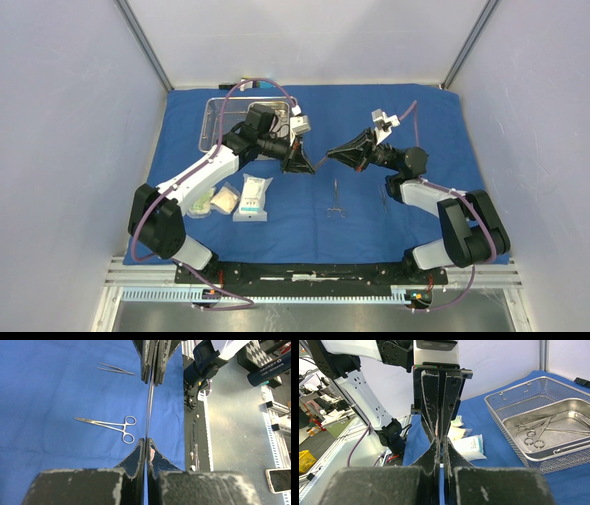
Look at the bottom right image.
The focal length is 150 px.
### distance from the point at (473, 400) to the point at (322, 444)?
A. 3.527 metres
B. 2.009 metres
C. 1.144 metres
A

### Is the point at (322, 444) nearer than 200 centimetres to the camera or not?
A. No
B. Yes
A

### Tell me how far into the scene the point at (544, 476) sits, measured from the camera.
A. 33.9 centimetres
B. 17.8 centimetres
A

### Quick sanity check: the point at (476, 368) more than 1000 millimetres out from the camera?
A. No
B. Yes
A

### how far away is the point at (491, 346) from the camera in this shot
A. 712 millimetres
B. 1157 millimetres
A

